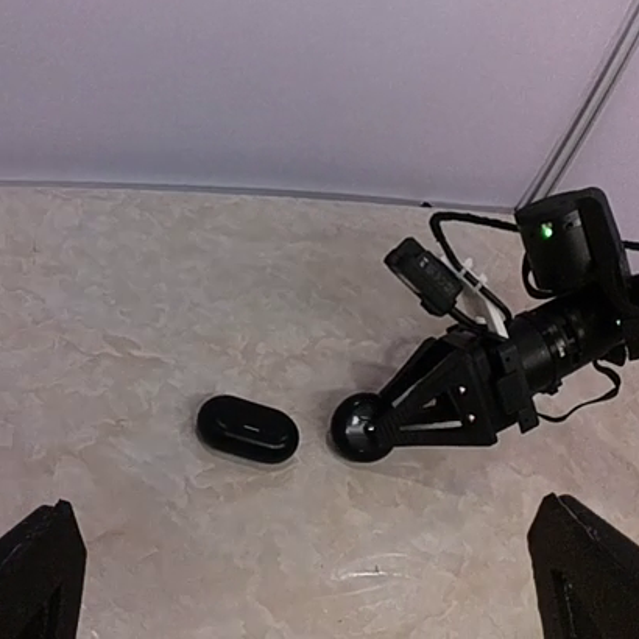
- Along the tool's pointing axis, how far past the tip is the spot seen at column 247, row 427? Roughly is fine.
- 0.19 meters.
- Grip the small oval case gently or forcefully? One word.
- Gently
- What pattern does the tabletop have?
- Mottled, marble-like pattern
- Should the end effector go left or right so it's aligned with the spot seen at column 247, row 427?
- Left.
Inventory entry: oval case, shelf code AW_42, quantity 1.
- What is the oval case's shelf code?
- The shelf code is AW_42.
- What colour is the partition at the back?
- The partition is a pale purplish grey.
